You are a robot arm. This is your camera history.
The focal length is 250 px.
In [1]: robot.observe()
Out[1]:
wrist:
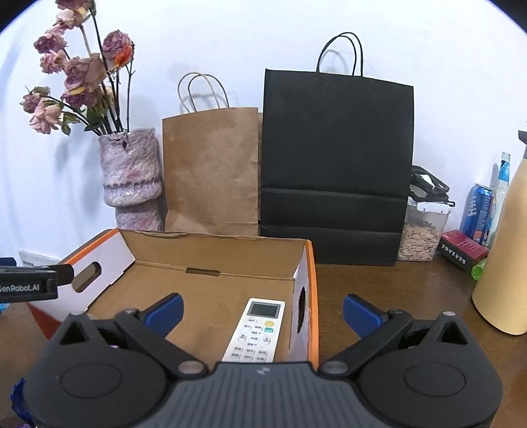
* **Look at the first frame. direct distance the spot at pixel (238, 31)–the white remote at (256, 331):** 543 millimeters
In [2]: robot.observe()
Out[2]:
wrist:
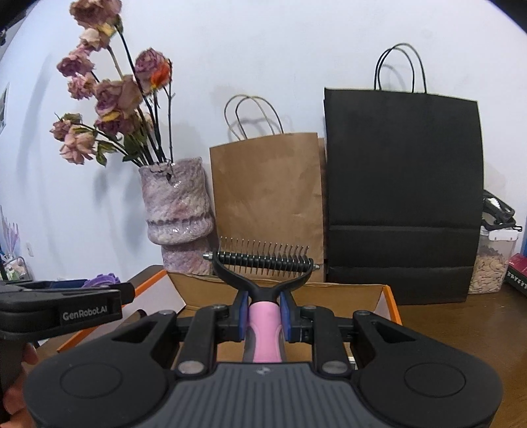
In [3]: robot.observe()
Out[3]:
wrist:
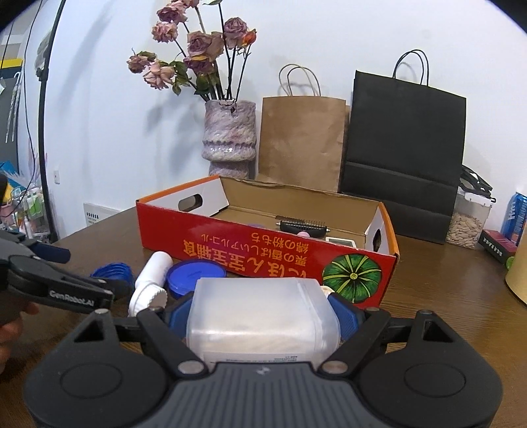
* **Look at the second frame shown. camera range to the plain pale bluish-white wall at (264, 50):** 375 millimeters
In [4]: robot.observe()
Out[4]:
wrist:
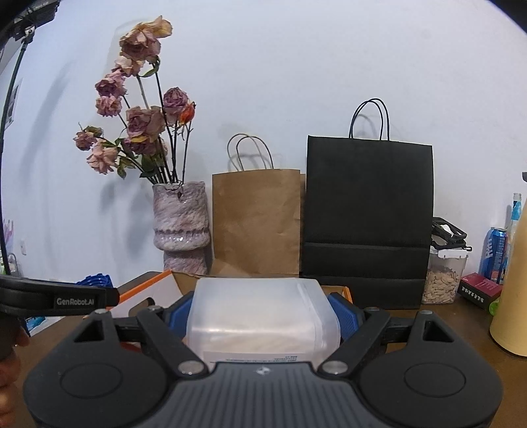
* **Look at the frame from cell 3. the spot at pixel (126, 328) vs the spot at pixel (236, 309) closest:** the spot at pixel (126, 328)
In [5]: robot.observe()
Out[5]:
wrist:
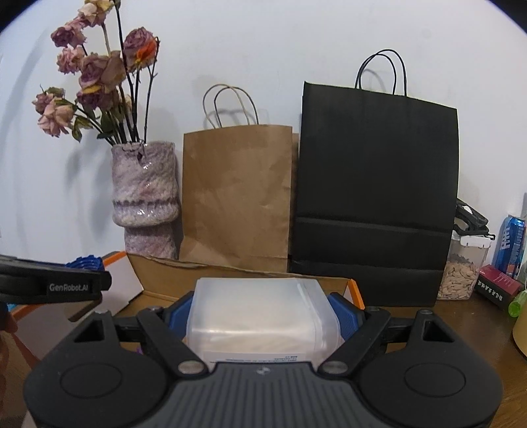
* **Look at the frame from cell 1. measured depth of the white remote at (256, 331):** 251 millimeters
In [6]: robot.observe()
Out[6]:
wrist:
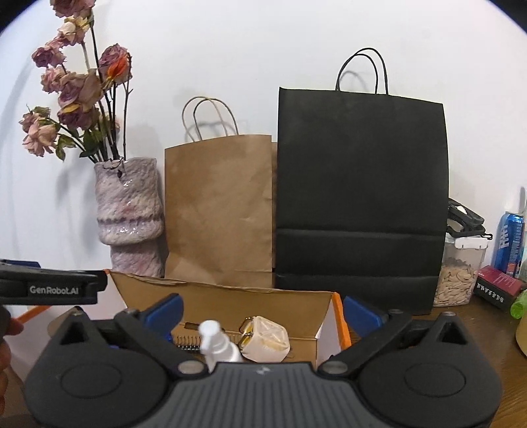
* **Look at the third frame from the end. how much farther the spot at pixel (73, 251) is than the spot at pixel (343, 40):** 339 millimeters
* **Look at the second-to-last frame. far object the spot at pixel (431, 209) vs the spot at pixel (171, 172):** the spot at pixel (171, 172)
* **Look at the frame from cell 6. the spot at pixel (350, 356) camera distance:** 62 millimeters
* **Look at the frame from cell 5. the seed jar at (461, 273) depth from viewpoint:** 321 millimeters
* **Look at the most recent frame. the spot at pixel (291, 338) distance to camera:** 288 millimeters
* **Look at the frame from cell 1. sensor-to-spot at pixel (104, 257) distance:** 334 millimeters
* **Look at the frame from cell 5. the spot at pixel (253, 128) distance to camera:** 371 millimeters
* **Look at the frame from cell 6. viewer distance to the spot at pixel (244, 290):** 283 millimeters
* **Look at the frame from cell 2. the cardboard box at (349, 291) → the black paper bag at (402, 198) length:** 152 millimeters
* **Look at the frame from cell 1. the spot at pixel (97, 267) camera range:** 321 millimeters
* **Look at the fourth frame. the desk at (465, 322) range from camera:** 330 millimeters
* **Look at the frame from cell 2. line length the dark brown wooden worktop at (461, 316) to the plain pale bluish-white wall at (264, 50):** 586 millimeters
